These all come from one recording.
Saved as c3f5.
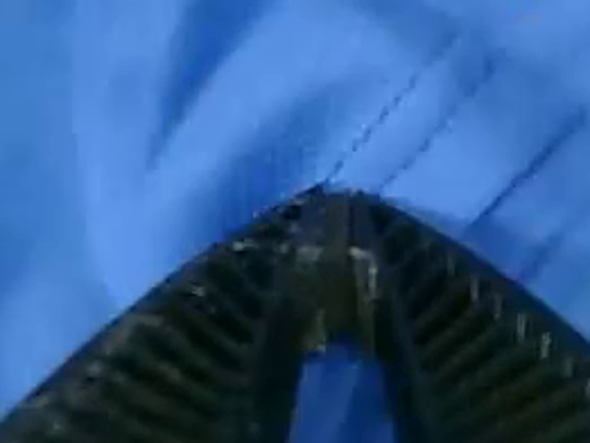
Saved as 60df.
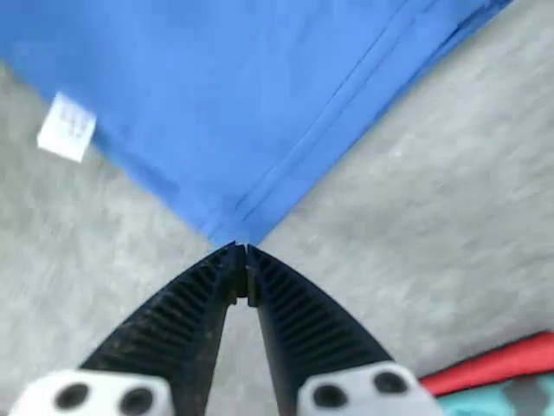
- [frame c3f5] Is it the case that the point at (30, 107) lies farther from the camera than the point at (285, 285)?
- yes
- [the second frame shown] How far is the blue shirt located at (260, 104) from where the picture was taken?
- around 6.2 inches
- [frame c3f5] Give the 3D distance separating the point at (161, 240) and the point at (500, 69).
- around 2.0 inches
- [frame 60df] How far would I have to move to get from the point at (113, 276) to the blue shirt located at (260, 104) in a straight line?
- around 4.6 inches
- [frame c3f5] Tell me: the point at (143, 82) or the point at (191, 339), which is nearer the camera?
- the point at (191, 339)
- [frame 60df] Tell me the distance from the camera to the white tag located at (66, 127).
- around 6.0 inches
